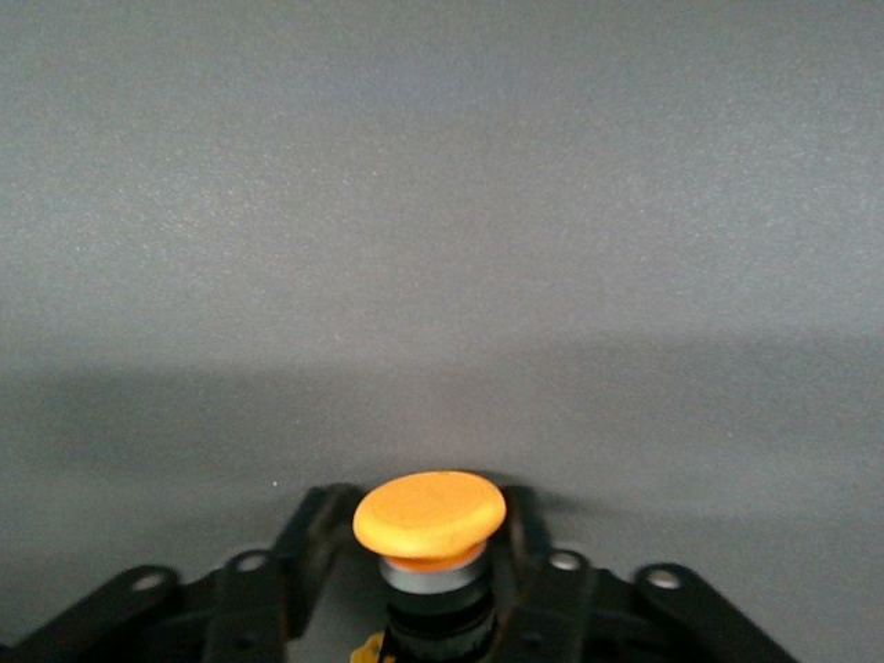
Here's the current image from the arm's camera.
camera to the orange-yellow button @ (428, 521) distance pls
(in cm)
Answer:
12.9 cm
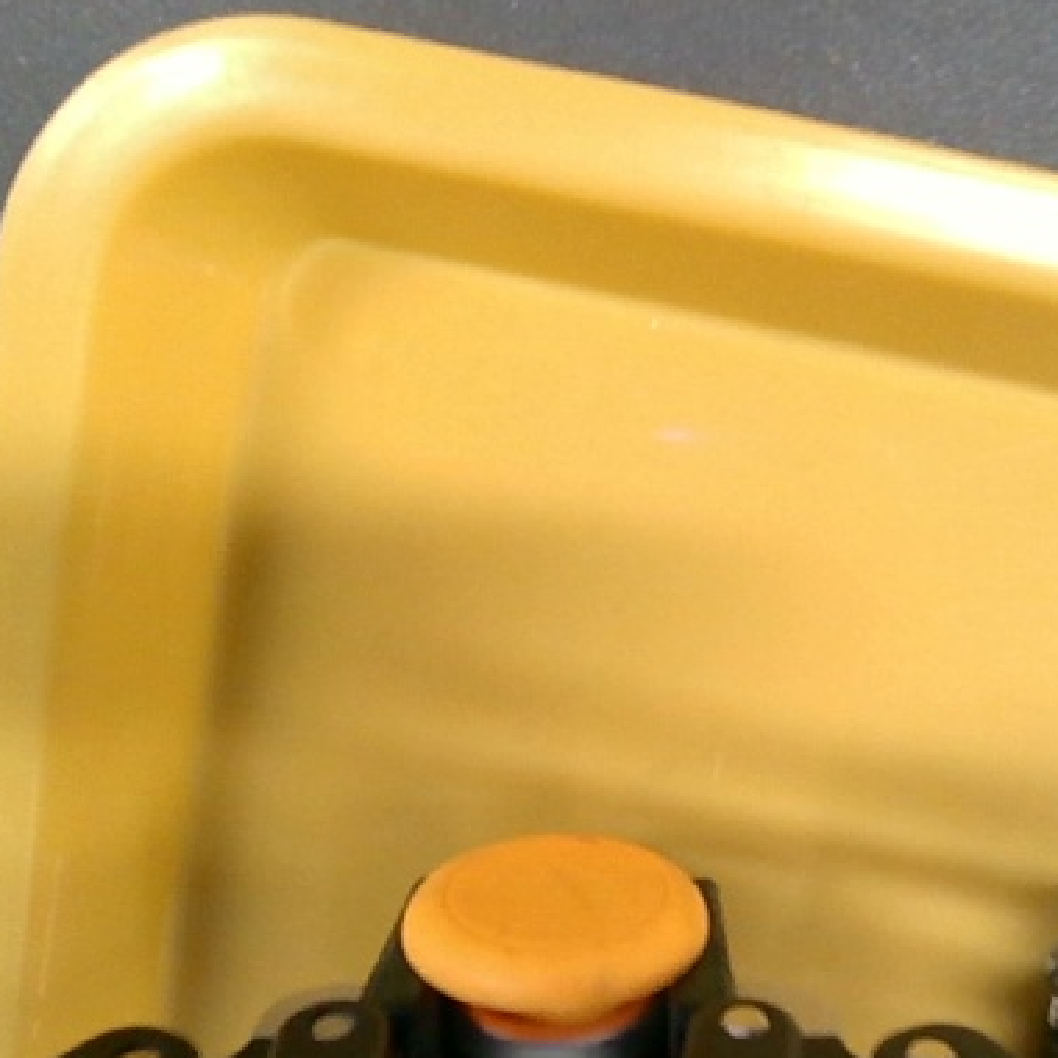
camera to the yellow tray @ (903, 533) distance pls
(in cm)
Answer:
16.4 cm
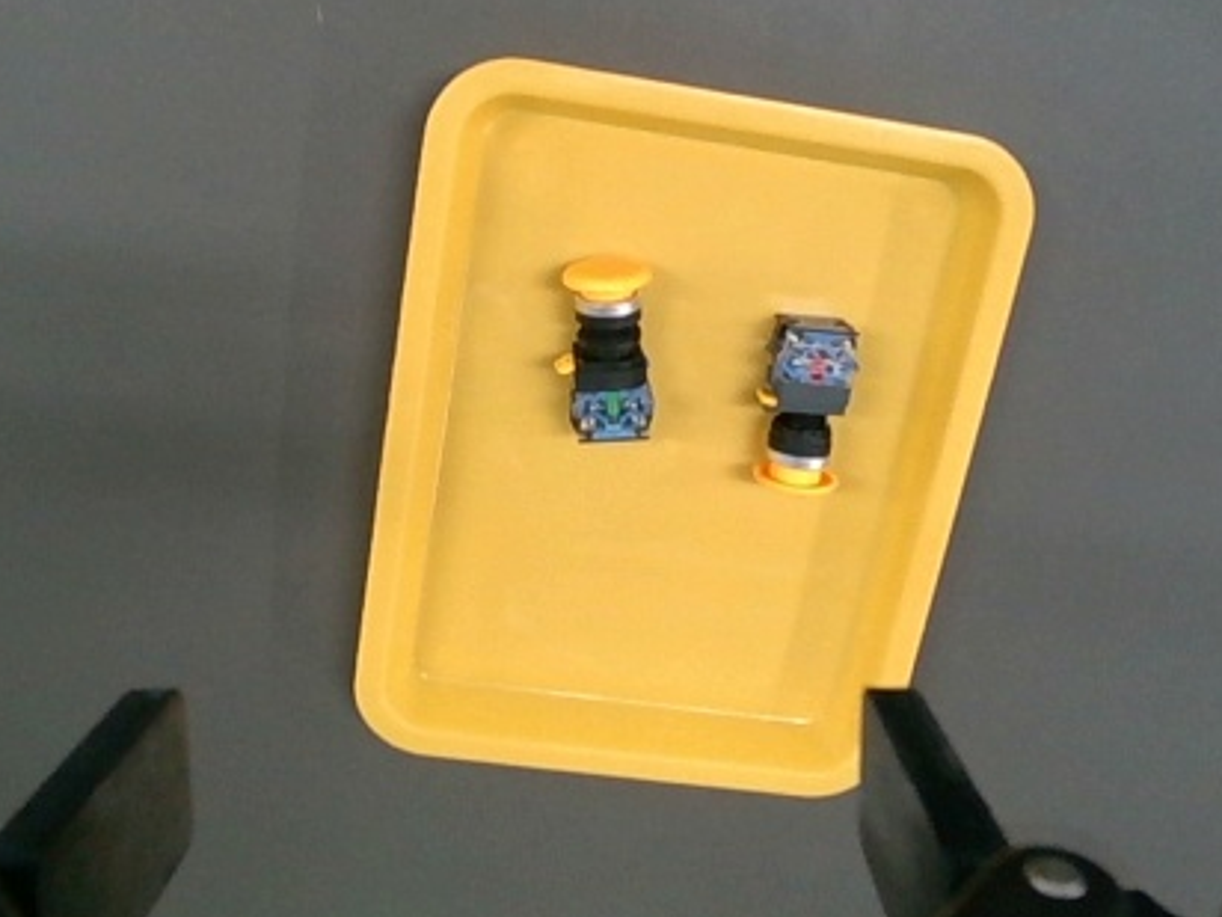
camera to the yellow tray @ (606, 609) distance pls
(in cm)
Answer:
56.9 cm
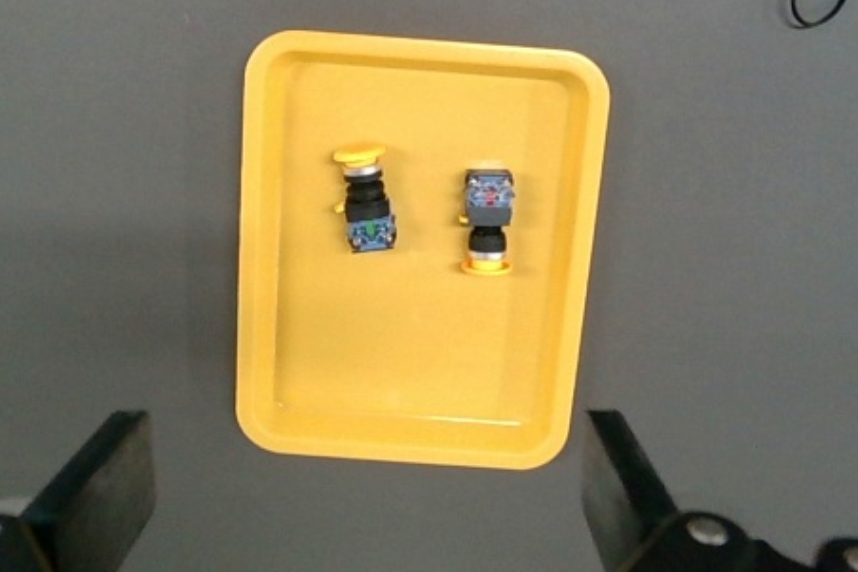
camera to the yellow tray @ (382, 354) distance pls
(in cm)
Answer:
60.0 cm
